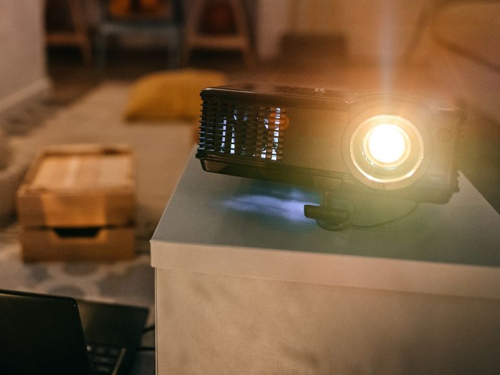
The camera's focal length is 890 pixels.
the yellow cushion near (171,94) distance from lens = 3.69 metres
